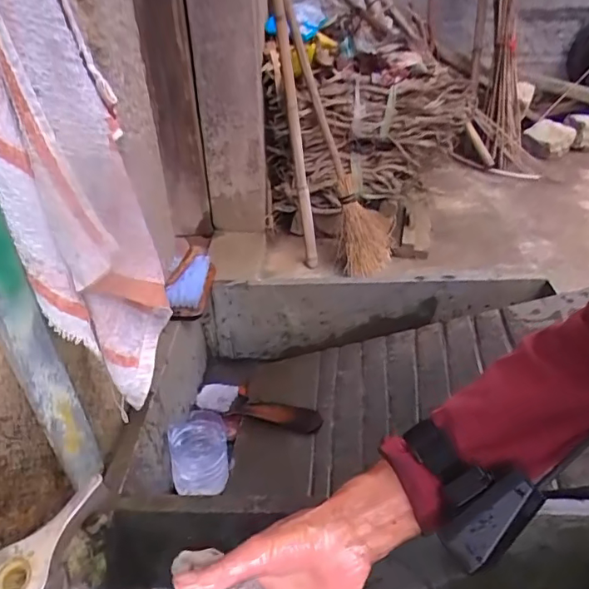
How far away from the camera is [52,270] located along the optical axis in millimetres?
377

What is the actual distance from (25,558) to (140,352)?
0.884ft

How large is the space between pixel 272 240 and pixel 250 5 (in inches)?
35.32

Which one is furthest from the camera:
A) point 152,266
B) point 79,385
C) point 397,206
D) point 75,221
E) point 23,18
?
point 397,206

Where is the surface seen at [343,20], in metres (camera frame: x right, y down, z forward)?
(0.221, -1.226, 2.267)

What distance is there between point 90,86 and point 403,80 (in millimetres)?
1762

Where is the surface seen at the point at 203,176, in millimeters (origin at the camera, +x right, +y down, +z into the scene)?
(-372, -480, 2067)

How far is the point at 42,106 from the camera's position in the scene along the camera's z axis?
329 mm

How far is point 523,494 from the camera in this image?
320 mm

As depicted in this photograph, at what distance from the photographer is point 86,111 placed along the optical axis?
35.0 cm

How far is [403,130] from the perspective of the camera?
78.95 inches

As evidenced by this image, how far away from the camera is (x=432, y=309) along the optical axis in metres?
0.78

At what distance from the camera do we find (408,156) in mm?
2116

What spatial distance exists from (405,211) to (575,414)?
2.08 metres

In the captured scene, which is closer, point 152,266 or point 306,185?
point 152,266

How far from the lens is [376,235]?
2.09 metres

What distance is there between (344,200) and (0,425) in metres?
1.77

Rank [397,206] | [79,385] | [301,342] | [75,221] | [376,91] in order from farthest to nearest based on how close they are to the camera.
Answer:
[397,206] > [376,91] > [301,342] > [79,385] > [75,221]

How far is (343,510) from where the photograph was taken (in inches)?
14.72

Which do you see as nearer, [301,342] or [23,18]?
[23,18]

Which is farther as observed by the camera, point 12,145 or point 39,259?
point 39,259

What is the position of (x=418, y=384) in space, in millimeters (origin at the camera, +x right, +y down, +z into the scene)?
(160, 117, 655)

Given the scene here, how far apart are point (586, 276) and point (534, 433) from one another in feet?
7.16
